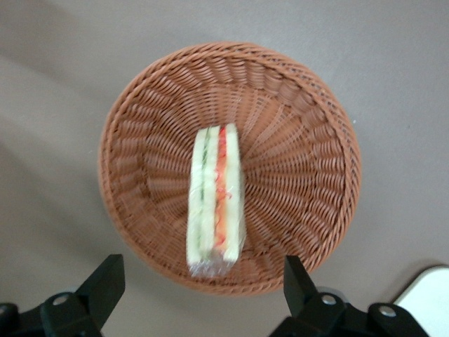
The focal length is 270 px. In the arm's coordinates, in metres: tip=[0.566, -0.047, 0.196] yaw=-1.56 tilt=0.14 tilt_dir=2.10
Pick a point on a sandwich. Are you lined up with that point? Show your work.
Sandwich: pixel (215, 201)
Going straight down, the gripper lands at: (226, 200)
Offset right in the picture: about -0.011 m
Offset up in the picture: about -0.002 m
Picture right, in the arm's axes = (cos(yaw), sin(yaw)) = (cos(-1.56), sin(-1.56)) = (0.011, -1.000)
Picture up, in the arm's axes = (-sin(yaw), cos(yaw)) = (1.000, 0.011)
Move = offset right * picture right + offset up * picture up = -0.011 * (0.011, -1.000) + (-0.002) * (1.000, 0.011) = (-0.002, 0.011) m
Goal = tip + move = (0.566, -0.047) + (-0.002, 0.011) = (0.564, -0.036) m
Length of the move = sqrt((-0.002)^2 + 0.011^2) = 0.011 m
Lined up (within 0.02 m)? 0.011 < 0.02, so yes
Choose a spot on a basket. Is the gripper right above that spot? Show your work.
Basket: pixel (295, 162)
Going straight down, the gripper lands at: (226, 200)
Offset right in the picture: about 0.074 m
Offset up in the picture: about 0.022 m
Picture right, in the arm's axes = (cos(yaw), sin(yaw)) = (cos(-1.56), sin(-1.56)) = (0.011, -1.000)
Picture up, in the arm's axes = (-sin(yaw), cos(yaw)) = (1.000, 0.011)
Move = offset right * picture right + offset up * picture up = 0.074 * (0.011, -1.000) + 0.022 * (1.000, 0.011) = (0.023, -0.074) m
Goal = tip + move = (0.566, -0.047) + (0.023, -0.074) = (0.589, -0.121) m
Length of the move = sqrt(0.023^2 + (-0.074)^2) = 0.077 m
Lined up (within 0.02 m)? 0.077 >= 0.02, so no
